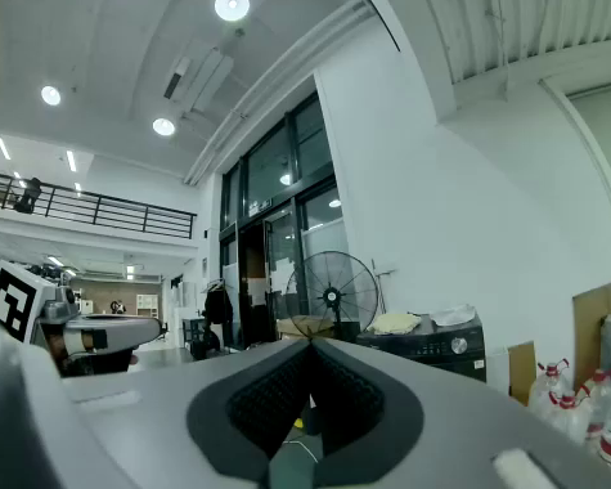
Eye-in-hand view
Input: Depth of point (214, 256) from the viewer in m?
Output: 4.44 m
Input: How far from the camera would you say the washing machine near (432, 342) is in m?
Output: 0.68 m
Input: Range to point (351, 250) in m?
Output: 1.87 m
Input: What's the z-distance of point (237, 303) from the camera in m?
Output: 3.69 m
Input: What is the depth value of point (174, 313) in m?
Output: 4.55 m
